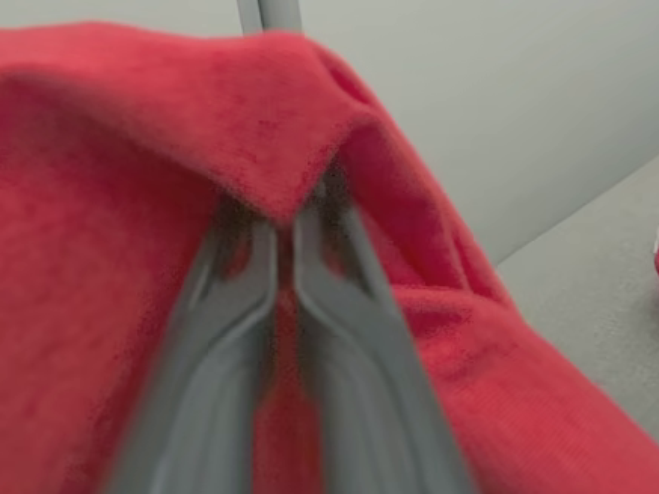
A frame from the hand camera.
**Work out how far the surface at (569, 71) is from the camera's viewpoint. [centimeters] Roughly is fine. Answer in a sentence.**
The depth of the surface at (569, 71) is 111 centimeters.

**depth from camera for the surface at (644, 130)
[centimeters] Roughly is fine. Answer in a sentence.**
The depth of the surface at (644, 130) is 132 centimeters.

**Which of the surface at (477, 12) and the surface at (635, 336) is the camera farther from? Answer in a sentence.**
In this photo, of the surface at (477, 12) and the surface at (635, 336), the more distant one is the surface at (477, 12).

